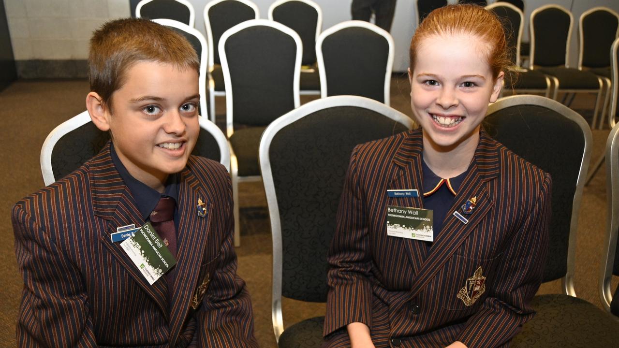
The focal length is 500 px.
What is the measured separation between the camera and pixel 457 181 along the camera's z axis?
3.69 feet

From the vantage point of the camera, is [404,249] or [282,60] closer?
[404,249]

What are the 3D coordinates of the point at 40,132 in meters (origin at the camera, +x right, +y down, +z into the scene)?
(-2.20, -0.34, 4.08)

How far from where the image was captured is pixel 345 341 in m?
1.13

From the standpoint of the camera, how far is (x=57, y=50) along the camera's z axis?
5.86 metres

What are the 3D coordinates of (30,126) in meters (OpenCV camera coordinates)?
(-2.36, -0.40, 4.21)

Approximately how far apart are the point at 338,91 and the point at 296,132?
1615 mm

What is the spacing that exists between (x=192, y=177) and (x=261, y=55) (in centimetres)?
169

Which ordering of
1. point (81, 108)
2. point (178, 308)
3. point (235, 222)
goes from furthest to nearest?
point (81, 108), point (235, 222), point (178, 308)

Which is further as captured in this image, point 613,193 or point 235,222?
point 235,222

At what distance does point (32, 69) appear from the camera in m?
5.89

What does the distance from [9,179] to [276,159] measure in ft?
8.55

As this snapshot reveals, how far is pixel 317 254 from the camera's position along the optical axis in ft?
4.39

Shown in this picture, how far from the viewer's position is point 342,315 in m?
1.14

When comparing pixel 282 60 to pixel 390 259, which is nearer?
pixel 390 259

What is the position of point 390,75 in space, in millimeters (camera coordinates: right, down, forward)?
(466, -566, 2871)

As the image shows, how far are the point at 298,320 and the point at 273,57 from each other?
1.41 meters

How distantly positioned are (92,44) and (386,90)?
2.06m

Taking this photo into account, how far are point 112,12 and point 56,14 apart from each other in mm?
621

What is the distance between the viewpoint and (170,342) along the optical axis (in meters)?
1.04

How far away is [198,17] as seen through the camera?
5773 mm

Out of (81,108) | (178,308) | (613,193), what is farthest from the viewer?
(81,108)

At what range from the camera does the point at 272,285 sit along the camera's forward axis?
52.8 inches
